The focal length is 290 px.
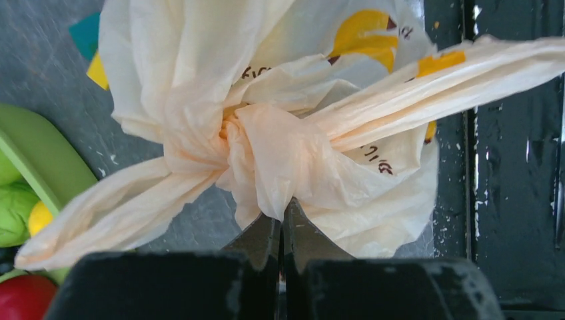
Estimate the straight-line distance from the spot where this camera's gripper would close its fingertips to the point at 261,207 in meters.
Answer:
0.034

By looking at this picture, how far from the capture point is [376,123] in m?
0.138

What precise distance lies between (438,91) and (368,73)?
0.039 meters

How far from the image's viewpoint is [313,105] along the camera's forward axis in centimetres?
15.3

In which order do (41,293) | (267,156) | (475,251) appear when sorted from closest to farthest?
(267,156) → (475,251) → (41,293)

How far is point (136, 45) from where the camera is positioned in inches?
5.89

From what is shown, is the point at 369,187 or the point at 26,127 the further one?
the point at 26,127

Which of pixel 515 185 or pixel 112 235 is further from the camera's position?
pixel 515 185

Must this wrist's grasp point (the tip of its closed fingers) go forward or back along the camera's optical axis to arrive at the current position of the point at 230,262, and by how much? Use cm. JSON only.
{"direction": "back", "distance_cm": 11.6}

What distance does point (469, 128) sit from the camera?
0.247 m

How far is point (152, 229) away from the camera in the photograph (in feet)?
0.548

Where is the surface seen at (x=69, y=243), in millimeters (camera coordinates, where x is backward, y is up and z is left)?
(-157, -45, 120)

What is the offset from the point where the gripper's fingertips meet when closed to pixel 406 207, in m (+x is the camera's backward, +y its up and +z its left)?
(-0.013, -0.008, -0.069)

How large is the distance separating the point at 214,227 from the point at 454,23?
0.297 metres

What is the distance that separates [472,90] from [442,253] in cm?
20.7

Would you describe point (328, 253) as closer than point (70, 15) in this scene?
Yes

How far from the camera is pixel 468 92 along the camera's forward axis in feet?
0.442

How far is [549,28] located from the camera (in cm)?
21.3

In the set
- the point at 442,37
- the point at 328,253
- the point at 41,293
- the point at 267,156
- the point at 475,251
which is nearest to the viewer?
the point at 328,253

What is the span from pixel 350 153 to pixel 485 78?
7.2 cm

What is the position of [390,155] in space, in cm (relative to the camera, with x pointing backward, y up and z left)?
(-14.8, 0.3, -5.3)

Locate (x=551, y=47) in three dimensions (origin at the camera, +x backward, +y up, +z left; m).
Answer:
(-0.128, 0.051, -0.118)

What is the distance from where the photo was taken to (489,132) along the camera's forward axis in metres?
0.239

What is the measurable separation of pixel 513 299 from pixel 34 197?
0.500 metres

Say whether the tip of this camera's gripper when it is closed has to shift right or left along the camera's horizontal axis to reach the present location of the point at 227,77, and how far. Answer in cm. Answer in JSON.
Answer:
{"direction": "left", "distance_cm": 2.6}

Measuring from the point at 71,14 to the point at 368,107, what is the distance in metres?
0.326

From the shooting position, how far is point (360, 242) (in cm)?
15.8
